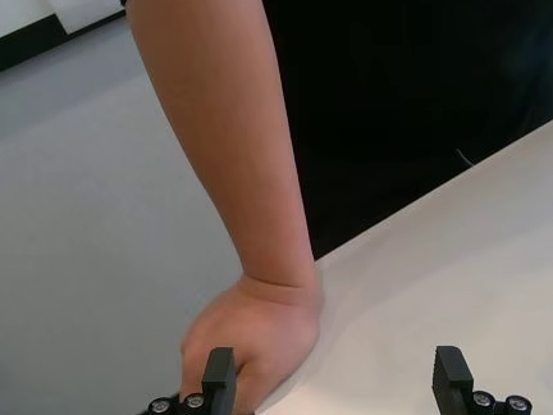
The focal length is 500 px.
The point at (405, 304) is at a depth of 321 mm.
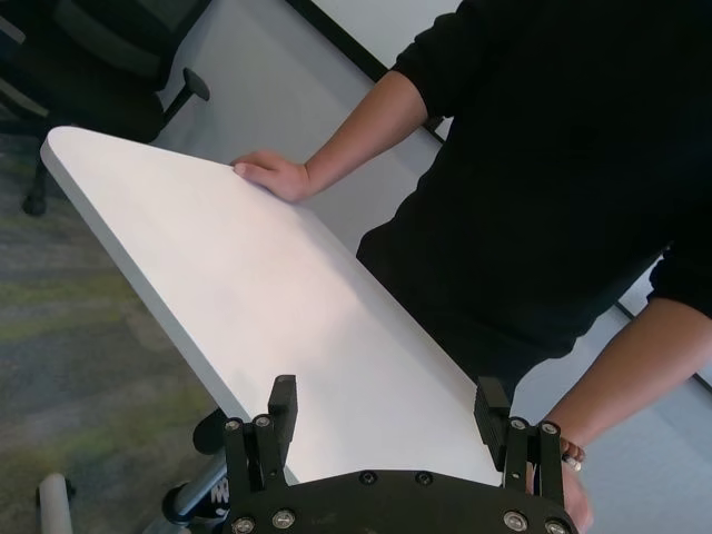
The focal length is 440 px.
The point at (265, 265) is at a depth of 465 mm.
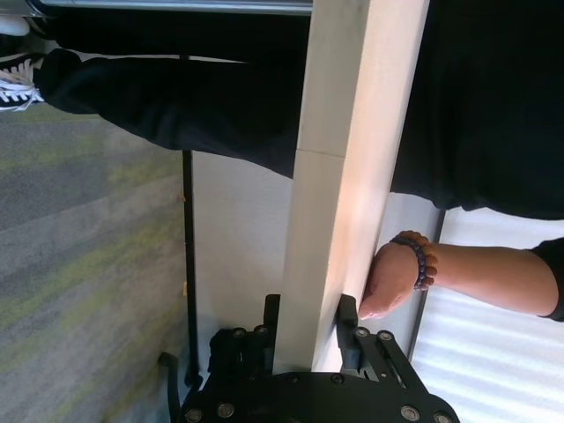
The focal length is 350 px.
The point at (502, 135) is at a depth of 404 mm.
